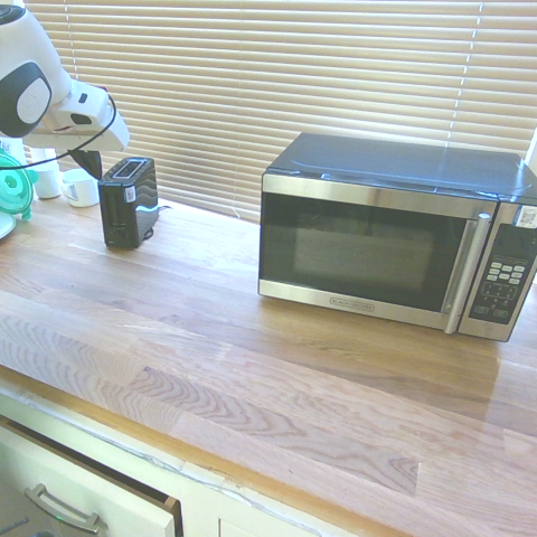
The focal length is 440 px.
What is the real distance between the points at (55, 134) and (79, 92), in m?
0.106
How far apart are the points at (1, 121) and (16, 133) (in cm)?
2.8
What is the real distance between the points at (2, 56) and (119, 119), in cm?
20.2
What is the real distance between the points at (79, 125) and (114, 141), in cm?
6.1
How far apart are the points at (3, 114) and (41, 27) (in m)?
0.145
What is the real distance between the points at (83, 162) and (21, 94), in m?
0.260
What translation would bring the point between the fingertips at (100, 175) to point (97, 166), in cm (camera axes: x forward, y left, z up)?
-4.0, -0.8, 0.9
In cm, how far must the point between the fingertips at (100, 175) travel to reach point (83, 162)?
5.0
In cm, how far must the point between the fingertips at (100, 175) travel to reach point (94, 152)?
7.4
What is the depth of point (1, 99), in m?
0.581
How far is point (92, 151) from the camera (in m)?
0.819
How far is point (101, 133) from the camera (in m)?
0.761
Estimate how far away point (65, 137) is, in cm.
78.3
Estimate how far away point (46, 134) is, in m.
0.787
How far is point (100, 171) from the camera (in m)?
0.875
